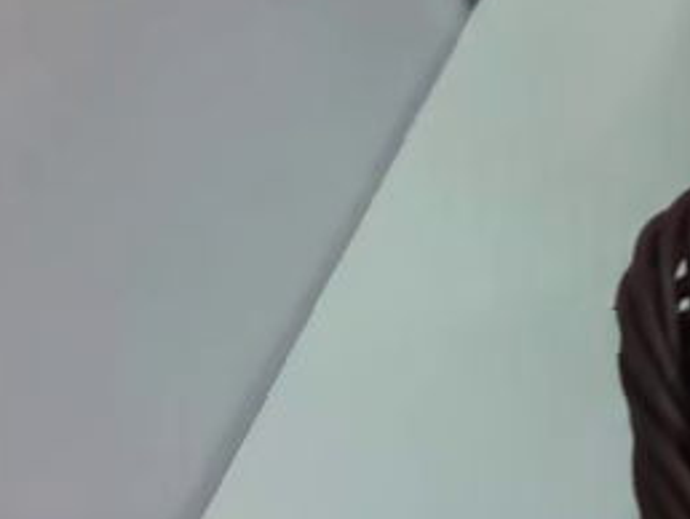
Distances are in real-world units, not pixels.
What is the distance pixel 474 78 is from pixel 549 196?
0.200 feet

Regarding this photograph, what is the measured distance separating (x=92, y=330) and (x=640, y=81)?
6.88 inches

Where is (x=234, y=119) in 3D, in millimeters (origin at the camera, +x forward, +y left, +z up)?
(456, 31, 39)

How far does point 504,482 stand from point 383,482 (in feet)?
0.126

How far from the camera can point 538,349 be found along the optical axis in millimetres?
442

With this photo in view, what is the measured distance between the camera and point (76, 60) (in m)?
0.404

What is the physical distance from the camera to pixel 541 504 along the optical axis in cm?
41.5

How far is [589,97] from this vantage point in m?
0.484

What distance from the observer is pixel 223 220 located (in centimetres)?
46.2

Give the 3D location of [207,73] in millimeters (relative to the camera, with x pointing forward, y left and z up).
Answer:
(443, 37, 50)

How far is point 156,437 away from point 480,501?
96 millimetres

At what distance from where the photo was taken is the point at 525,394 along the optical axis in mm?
436

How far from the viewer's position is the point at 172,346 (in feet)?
1.499

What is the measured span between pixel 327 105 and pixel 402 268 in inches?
2.12

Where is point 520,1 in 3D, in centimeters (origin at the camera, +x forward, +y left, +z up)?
(52.5, -5.7, 8.4)

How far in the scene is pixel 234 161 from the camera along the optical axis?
0.460 meters

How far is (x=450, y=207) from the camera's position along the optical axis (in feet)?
1.607

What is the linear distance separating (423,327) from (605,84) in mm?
92
